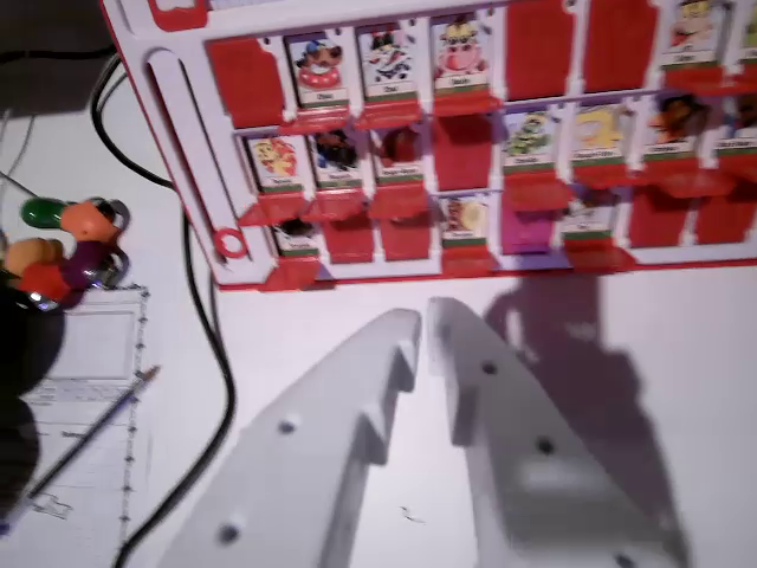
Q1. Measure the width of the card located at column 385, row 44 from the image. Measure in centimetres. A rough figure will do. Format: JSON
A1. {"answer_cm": 2}

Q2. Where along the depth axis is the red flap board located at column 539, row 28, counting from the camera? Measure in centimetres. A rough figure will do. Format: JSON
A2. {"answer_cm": 17}

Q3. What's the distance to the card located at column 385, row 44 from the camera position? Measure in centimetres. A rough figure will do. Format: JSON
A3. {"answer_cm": 17}

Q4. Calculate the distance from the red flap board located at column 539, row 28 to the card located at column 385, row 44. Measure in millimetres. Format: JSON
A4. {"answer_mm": 63}

